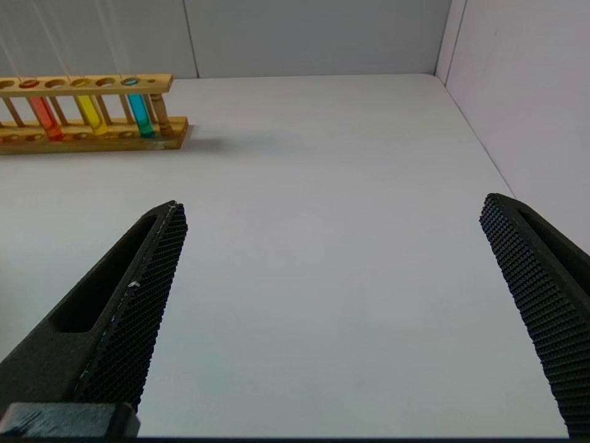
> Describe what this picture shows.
Two black ridged gripper fingers frame a mostly empty white surface, with a wooden rack holding red, yellow and blue tubes at the upper left.
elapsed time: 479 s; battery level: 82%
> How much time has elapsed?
The elapsed time is 479 s.
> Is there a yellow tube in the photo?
Yes, there is a yellow tube in the photo.
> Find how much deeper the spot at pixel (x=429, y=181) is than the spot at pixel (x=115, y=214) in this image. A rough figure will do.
around 6 cm
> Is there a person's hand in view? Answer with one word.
No
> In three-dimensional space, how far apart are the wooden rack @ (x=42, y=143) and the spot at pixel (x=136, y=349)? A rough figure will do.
around 54 cm
